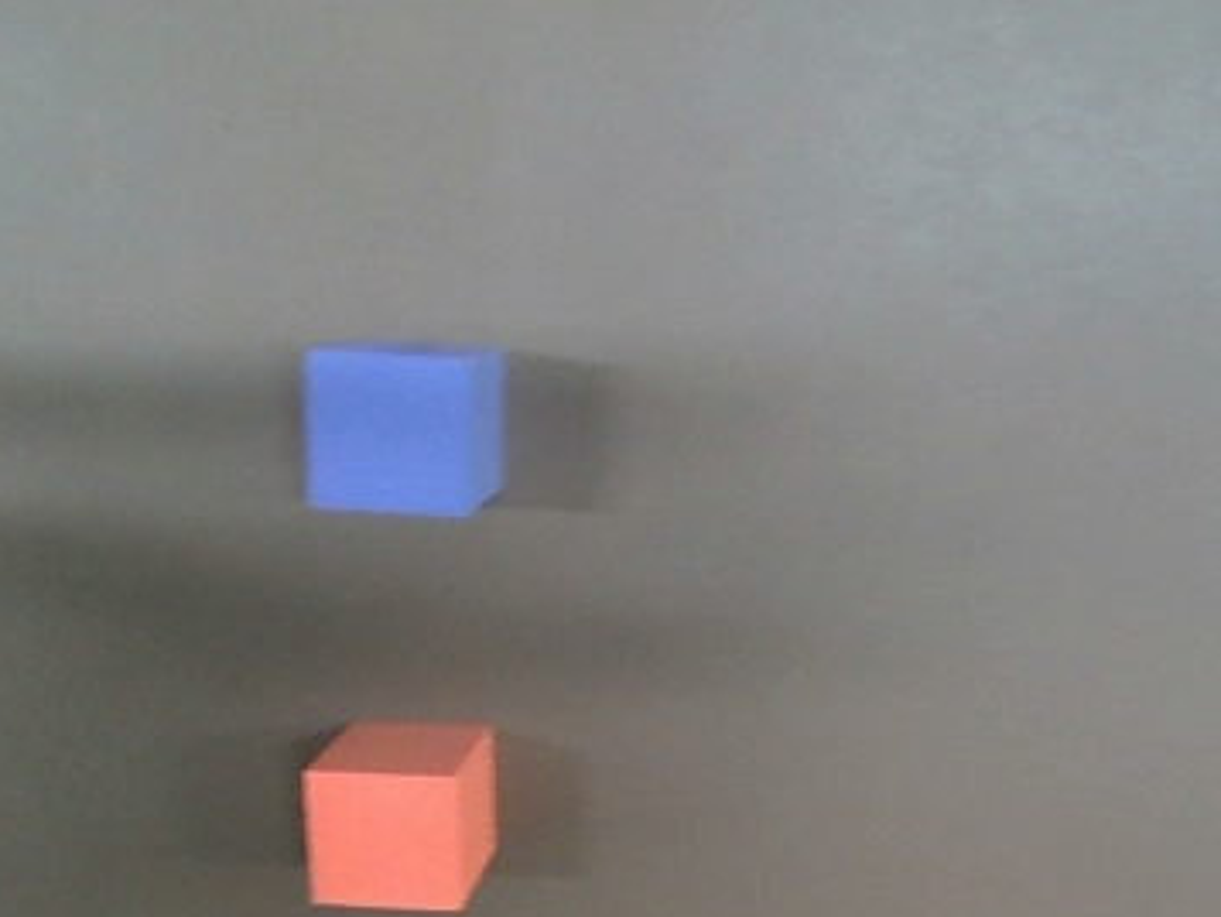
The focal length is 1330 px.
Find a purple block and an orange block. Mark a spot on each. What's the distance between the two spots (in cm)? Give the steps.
Purple block: pixel (405, 429), depth ≈ 49.0 cm
Orange block: pixel (398, 816), depth ≈ 53.4 cm
Difference in the image plane ≈ 15.1 cm
Depth difference = 53.4 − 49.0 = 4.4 cm
Distance = √(difference in the image plane² + depth difference²) = √(15.1² + 4.4²) = 15.7 cm
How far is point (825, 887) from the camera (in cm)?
60.4
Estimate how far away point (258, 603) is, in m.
0.578
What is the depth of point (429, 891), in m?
0.543
